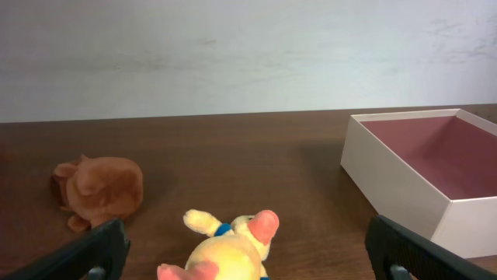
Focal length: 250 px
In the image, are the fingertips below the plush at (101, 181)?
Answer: yes
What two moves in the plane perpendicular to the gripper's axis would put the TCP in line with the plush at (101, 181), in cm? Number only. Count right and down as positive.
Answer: [-17.1, 9.8]
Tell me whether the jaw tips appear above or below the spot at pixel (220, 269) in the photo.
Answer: above
